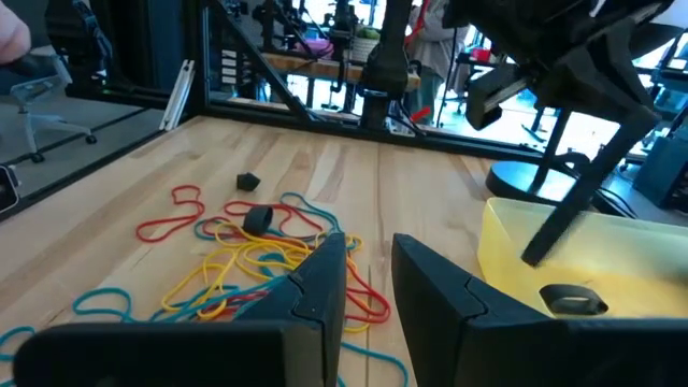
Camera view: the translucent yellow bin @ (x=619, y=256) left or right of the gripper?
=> Right
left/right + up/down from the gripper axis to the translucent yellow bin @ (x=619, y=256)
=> Right 303 millimeters, then down 151 millimeters
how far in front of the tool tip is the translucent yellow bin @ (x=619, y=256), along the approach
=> 247 millimeters
